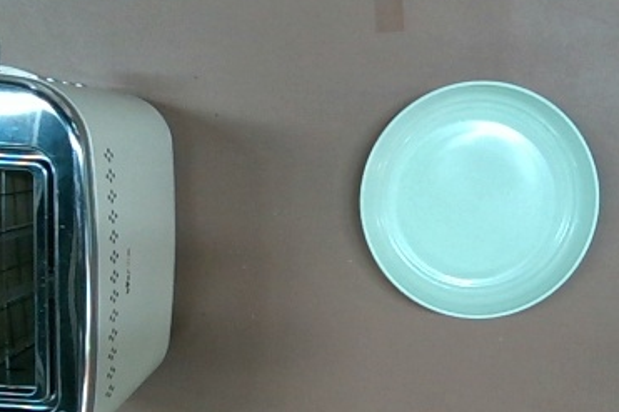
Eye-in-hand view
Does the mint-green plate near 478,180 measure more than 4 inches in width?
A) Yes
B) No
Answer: A
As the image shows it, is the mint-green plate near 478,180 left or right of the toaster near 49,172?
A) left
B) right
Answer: B
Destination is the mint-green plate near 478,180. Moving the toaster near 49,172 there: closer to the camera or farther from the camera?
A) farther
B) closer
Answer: A
